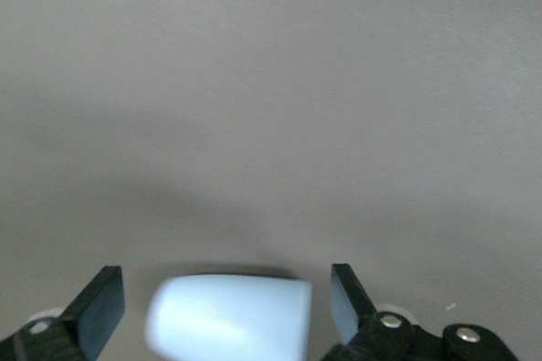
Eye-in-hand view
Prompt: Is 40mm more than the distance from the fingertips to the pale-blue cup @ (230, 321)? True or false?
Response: false

